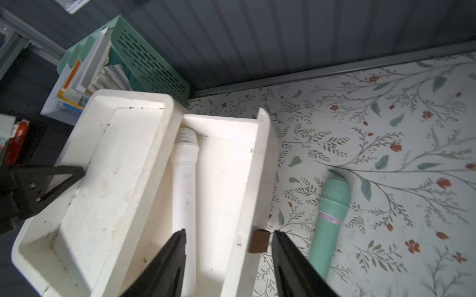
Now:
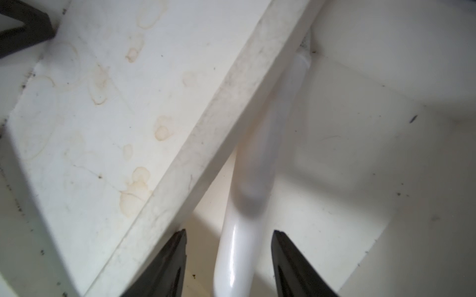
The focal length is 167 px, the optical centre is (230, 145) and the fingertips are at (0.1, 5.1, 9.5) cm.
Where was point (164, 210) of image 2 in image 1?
[125, 227]
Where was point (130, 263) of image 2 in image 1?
[114, 256]
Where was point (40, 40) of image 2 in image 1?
[79, 179]
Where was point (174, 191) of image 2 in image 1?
[128, 217]
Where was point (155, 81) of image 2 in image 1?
[124, 179]
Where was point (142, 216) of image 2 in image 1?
[117, 234]
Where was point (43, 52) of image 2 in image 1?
[79, 184]
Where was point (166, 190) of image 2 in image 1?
[126, 219]
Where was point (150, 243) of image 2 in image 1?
[122, 242]
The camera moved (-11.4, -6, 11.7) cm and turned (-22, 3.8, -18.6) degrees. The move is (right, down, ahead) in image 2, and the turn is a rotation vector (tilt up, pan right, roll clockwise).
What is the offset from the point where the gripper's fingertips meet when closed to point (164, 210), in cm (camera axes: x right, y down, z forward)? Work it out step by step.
In image 1: (125, 227)
Lens distortion: small, but non-square pixels can throw off triangulation
Estimated depth ≈ 8.0 cm
Right of the camera ≈ -3.2 cm
Down from the camera ≈ 2.9 cm
Offset = (right, down, depth) - fingertips = (-3.2, 2.9, 8.0) - (0.1, 5.1, 9.5) = (-3.3, -2.2, -1.5) cm
If I closed now, would that point be between the fingertips? no
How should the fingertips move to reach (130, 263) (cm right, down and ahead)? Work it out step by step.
In image 1: (114, 256)
Lens distortion: small
Without the rotation = (114, 256) rotated by (22, -3.8, 18.6) degrees = (94, 145)
Parallax in y = 145 - 263 = -118 px
Pixels from centre = 145 - 145 = 0 px
Depth = (focal length × move down - pixels from centre × move ahead) / parallax = (167 × (-6) - 0 × 11.7) / (-118) = (-1002 - 0) / (-118) = -1002 / (-118) = 8.5 cm
Right of the camera ≈ -5.1 cm
Down from the camera ≈ 5.6 cm
Offset = (right, down, depth) - fingertips = (-5.1, 5.6, 8.5) - (0.1, 5.1, 9.5) = (-5.2, 0.5, -1.0) cm
If I closed now, would that point be between the fingertips? no
